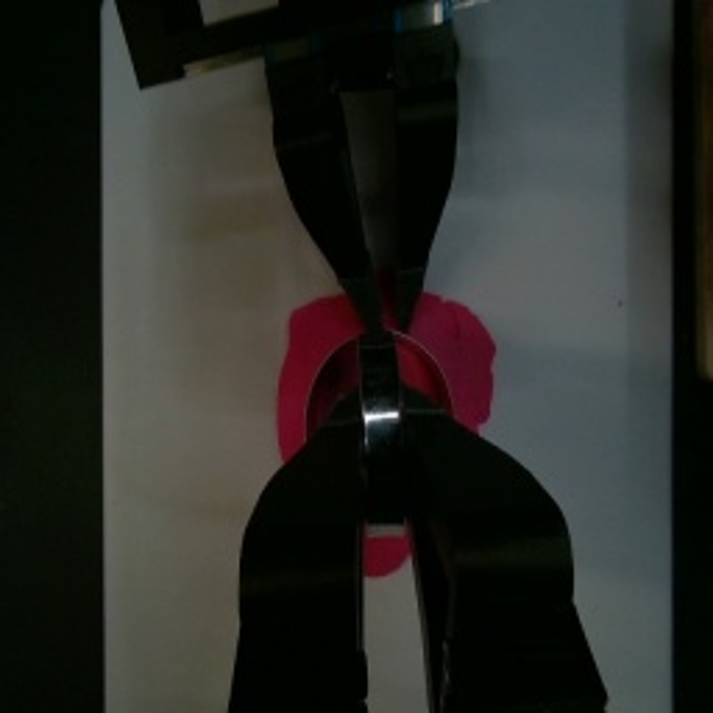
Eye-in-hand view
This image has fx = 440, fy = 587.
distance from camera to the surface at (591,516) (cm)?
20.3 cm
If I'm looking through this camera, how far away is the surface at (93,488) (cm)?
22.5 cm
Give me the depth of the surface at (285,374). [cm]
21.1 cm
